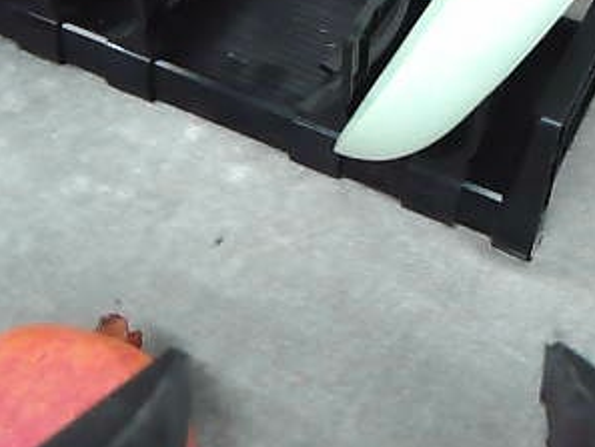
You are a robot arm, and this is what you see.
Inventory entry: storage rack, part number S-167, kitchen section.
**Question:** If I'm looking through this camera, how far away is the rack @ [251, 1]? Answer in meters. Reply in plain English.
**Answer:** I'd estimate 0.420 metres.

**Question:** Find the distance between the pomegranate @ [27, 411] and the camera. Answer in meters. Reply in plain English.
**Answer:** Approximately 0.243 metres.

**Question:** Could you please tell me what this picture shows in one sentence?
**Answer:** A gripper's two dark fingers are above a grey surface, with a rounded reddish-orange object at the lower left and a black rack holding a pale, smooth, curved-edged object at the top.

**Question:** please estimate depth for point [345, 23]
Answer in meters. Reply in plain English.
**Answer:** I'd say 0.410 metres.

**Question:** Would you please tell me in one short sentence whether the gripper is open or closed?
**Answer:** The gripper is open.

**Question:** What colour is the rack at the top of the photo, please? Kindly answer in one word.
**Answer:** Black

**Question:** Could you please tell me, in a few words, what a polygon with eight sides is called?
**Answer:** An octagon

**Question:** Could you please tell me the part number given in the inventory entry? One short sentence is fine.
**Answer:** The part number is S-167.

